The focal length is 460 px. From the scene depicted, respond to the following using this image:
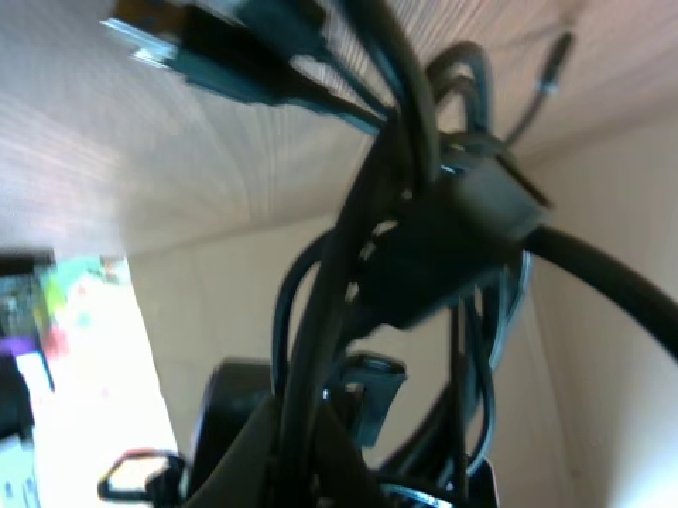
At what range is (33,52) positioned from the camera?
0.10 meters

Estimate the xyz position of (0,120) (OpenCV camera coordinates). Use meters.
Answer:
(-0.107, -0.042, 0.136)

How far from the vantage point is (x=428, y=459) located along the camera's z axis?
144mm

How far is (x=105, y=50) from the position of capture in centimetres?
11.2

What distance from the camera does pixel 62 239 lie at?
16.72 inches

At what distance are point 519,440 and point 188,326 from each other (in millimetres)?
711

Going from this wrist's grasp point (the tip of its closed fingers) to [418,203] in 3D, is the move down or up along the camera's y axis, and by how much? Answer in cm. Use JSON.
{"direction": "up", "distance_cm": 4.4}

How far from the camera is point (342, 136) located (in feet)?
0.90

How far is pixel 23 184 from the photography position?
0.686ft

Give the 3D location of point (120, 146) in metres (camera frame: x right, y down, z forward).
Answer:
(-0.094, -0.047, 0.190)

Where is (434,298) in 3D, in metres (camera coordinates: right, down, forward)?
(0.019, 0.009, 0.094)

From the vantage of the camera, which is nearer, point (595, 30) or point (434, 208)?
point (434, 208)

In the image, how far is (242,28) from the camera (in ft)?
0.34

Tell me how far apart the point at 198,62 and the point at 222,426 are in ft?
0.42

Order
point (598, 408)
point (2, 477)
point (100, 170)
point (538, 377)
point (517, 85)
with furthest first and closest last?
point (538, 377) → point (598, 408) → point (2, 477) → point (517, 85) → point (100, 170)

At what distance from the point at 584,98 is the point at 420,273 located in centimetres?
29.1

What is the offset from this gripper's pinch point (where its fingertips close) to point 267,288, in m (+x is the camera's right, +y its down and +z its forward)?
(-0.138, 0.037, 0.836)

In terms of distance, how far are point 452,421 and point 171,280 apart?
85.7 cm

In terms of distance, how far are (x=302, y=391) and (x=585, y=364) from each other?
35.70 inches

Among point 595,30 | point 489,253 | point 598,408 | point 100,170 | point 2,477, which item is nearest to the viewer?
point 489,253

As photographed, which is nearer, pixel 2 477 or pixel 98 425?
pixel 2 477

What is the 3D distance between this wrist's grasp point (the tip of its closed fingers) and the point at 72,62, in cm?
10.5

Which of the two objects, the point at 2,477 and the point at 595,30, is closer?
the point at 595,30

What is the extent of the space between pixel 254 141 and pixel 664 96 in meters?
0.35

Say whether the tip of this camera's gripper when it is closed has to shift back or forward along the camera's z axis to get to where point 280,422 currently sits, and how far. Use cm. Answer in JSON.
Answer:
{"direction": "back", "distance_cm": 1.7}

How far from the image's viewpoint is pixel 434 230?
0.297 ft

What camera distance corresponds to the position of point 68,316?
231.3 centimetres
